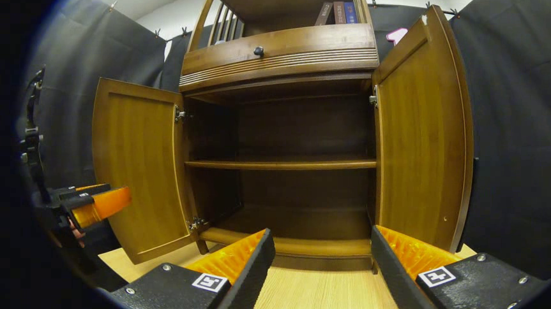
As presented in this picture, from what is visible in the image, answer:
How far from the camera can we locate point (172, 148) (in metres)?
0.54

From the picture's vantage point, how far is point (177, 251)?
0.63 meters

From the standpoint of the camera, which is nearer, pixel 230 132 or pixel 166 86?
pixel 230 132

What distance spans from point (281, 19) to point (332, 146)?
2.560 ft

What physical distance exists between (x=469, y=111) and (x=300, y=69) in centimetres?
39.7

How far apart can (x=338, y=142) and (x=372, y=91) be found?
1.141 ft

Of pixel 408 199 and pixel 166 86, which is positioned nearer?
pixel 408 199

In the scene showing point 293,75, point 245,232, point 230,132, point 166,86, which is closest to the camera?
point 293,75

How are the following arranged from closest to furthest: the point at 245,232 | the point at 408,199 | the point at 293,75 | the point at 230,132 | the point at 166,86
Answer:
the point at 408,199, the point at 293,75, the point at 245,232, the point at 230,132, the point at 166,86

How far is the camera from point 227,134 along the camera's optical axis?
802 millimetres

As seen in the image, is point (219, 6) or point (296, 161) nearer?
point (296, 161)

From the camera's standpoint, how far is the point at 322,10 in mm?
595

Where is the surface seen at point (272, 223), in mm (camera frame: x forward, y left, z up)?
(705, 19, -283)

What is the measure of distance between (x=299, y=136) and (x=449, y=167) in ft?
2.15

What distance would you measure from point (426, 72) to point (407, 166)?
0.16 meters

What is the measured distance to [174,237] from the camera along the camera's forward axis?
1.688 ft

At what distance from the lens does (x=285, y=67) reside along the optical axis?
45.3cm

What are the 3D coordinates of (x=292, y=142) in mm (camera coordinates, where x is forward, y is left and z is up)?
(799, -65, 54)

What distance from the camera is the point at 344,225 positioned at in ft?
2.02

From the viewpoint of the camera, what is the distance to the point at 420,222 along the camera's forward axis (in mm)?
203

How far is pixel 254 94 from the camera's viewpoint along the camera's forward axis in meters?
0.62

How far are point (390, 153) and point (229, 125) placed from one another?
0.64m

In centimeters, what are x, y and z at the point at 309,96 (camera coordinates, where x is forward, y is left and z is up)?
(70.5, -11.9, 23.9)
